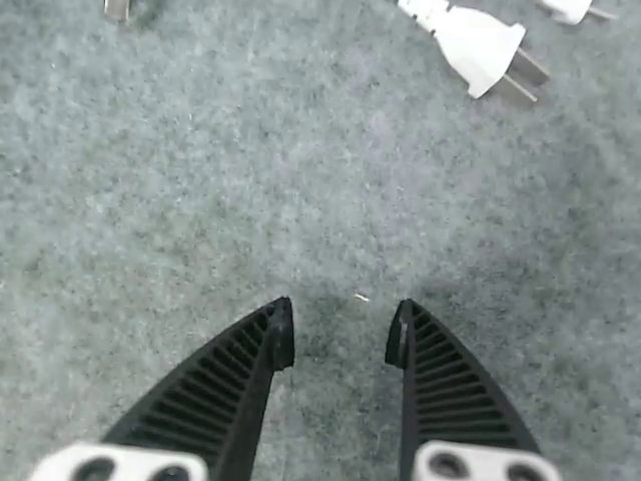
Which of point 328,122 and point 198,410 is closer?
point 198,410

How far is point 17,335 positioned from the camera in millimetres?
144

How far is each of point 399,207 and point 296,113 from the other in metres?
0.046

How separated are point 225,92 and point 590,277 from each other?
0.430ft

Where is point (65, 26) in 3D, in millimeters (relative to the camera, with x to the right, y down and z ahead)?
(-85, -71, 155)

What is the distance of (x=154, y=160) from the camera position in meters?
0.149

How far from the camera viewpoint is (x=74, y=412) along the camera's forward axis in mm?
142

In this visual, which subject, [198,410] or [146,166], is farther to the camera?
[146,166]

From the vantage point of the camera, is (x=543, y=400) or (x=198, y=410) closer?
(x=198, y=410)

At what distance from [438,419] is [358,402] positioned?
0.186 ft

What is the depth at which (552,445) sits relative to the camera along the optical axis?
139 millimetres

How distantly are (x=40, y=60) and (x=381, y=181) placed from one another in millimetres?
122

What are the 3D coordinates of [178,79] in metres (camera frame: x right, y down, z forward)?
(-0.046, -0.052, 0.152)

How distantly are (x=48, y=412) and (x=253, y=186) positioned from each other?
9.5 centimetres

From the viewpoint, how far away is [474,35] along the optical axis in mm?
149

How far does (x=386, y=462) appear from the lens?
13.9cm

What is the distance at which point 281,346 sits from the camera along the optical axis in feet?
0.380

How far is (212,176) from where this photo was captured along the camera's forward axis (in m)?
0.148

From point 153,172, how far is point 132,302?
0.138 feet

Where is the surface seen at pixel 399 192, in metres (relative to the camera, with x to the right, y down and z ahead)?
(0.027, -0.014, 0.147)

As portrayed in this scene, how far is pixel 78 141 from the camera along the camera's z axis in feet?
0.493
